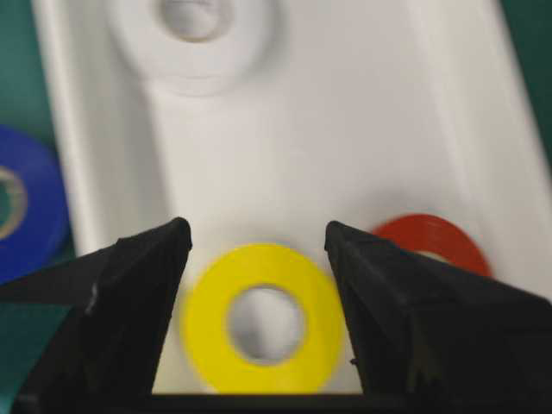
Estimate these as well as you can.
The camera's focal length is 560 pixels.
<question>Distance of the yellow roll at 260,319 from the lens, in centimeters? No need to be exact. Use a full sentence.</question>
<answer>The camera sees the yellow roll at 260,319 at a depth of 27 centimeters.</answer>
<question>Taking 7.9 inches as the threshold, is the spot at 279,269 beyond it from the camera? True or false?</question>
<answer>true</answer>
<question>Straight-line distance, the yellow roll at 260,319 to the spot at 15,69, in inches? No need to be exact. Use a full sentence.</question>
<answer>The vector from the yellow roll at 260,319 to the spot at 15,69 has a length of 7 inches.</answer>
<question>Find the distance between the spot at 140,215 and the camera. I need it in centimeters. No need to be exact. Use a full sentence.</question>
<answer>The range from the camera to the spot at 140,215 is 27 centimeters.</answer>
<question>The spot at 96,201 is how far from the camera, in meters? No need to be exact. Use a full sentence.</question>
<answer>The spot at 96,201 is at a depth of 0.23 meters.</answer>
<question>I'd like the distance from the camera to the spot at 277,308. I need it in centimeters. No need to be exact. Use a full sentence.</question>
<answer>The distance between the lens and the spot at 277,308 is 27 centimeters.</answer>
